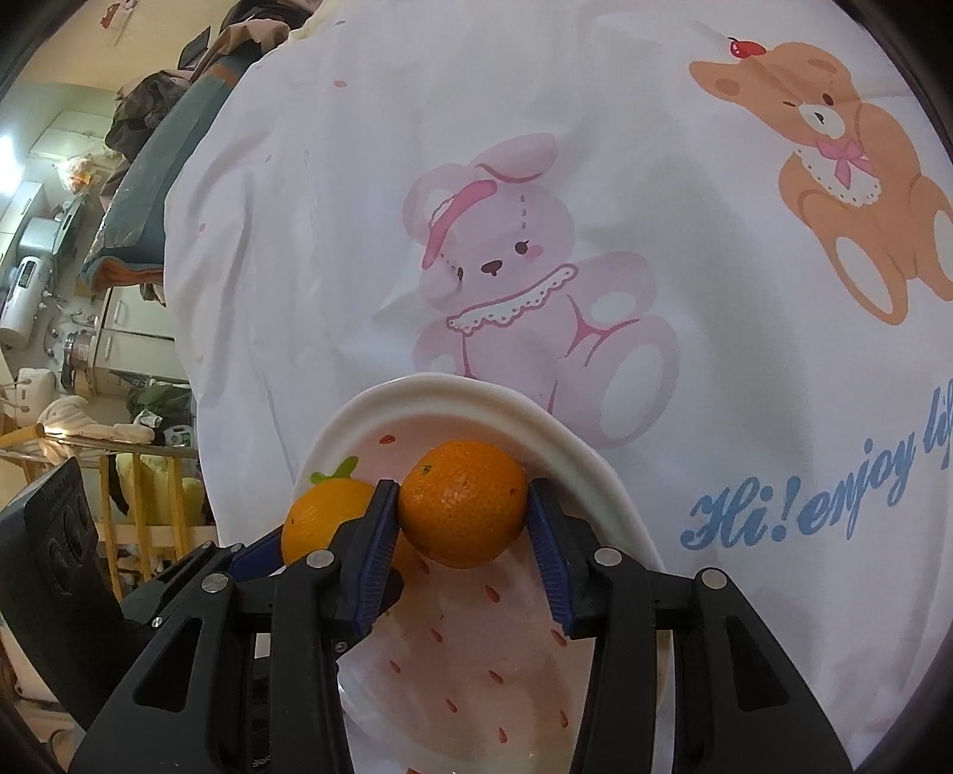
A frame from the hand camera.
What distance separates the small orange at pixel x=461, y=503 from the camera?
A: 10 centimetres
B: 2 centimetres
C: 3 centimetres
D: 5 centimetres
A: 10 centimetres
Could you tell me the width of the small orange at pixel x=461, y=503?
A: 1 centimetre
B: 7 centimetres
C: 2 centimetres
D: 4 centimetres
D: 4 centimetres
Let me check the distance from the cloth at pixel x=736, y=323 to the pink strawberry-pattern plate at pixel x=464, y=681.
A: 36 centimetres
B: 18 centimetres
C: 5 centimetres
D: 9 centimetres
B: 18 centimetres
